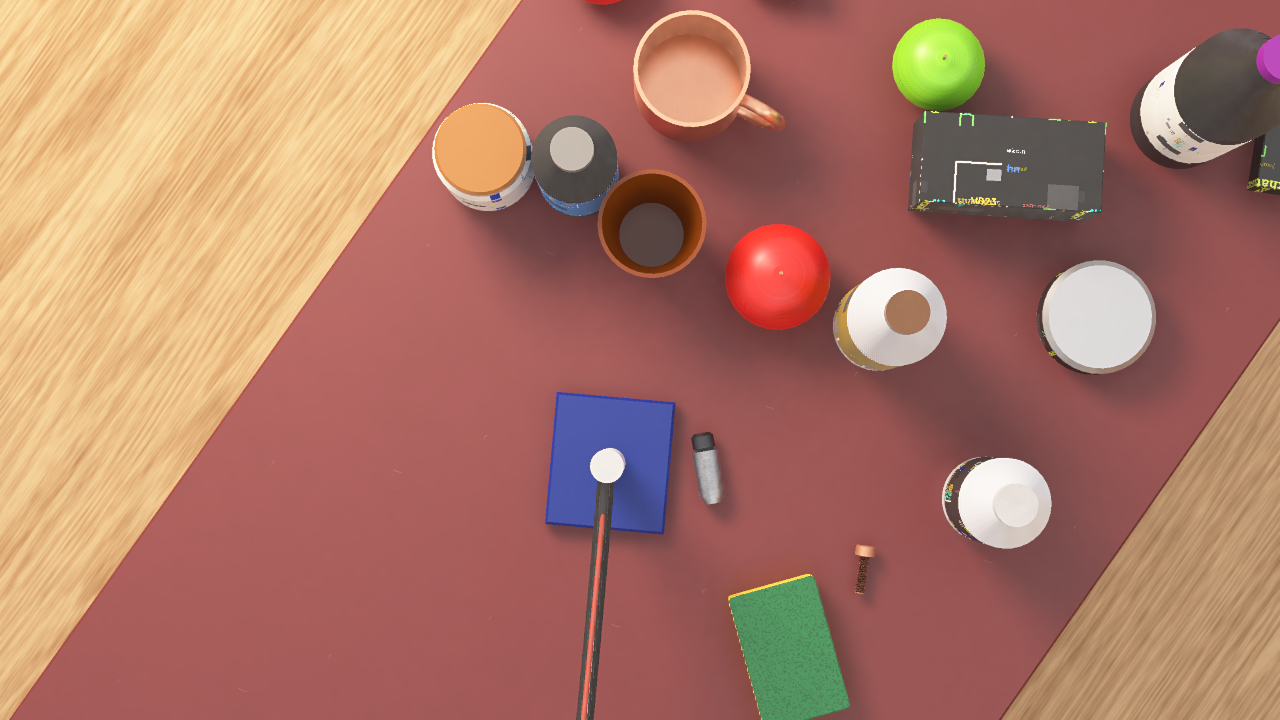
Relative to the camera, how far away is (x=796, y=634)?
1764 millimetres

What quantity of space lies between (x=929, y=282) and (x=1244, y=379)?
87.4cm

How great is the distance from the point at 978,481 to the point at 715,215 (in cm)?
29.5

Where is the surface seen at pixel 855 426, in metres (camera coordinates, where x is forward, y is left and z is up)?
(1.800, -0.164, -0.050)

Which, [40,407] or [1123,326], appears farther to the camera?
[40,407]

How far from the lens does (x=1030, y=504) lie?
1.642m

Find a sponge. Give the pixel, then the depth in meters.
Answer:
(789, 650), 1.763 meters

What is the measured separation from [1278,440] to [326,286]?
109.1 centimetres

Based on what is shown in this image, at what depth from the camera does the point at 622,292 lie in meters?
1.803

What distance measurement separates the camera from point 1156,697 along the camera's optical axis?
2.411 metres

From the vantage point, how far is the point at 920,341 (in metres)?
1.635

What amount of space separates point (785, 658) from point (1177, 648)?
2.582 feet

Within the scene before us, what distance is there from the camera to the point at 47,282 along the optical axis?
2.425 m

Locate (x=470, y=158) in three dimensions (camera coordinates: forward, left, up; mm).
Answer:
(1706, 122, 145)

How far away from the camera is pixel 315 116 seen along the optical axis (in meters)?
2.430

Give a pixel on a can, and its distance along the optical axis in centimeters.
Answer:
(1096, 317), 176.7 centimeters

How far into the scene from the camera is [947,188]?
1.730 meters

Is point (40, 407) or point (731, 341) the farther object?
point (40, 407)
